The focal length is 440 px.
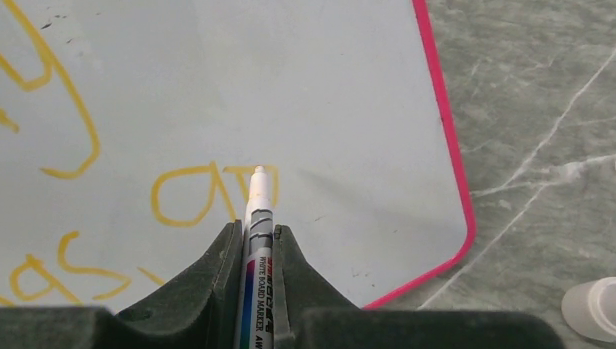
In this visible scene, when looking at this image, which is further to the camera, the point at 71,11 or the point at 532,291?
the point at 532,291

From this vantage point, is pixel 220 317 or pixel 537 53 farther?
pixel 537 53

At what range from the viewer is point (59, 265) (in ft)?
0.677

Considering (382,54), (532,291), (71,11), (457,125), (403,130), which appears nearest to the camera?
(71,11)

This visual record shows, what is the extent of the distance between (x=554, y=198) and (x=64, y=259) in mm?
322

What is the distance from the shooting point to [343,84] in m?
0.215

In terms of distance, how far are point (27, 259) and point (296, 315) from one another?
7.25 inches

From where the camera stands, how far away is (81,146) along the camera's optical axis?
0.186m

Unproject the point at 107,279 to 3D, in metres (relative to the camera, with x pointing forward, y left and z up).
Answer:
(0.218, 0.105, -0.055)

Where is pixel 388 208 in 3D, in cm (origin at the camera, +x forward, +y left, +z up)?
(25.9, -4.7, -2.0)

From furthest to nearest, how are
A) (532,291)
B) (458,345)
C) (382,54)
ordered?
(532,291)
(382,54)
(458,345)

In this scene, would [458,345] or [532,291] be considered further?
[532,291]

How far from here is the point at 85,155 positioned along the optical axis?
18.9 centimetres

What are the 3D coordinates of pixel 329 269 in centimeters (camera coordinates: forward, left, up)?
(26.4, -1.3, -5.8)

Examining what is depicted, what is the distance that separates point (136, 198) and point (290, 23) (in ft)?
0.360

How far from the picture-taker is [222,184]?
0.710 feet

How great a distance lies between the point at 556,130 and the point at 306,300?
32.6cm

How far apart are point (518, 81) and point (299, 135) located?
0.753ft

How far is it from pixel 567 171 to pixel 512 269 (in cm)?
8.6

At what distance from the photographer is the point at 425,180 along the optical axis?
0.257 metres

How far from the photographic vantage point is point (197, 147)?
0.204 meters

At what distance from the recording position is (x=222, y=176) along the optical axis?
21.5 cm

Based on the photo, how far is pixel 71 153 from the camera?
18.6 cm
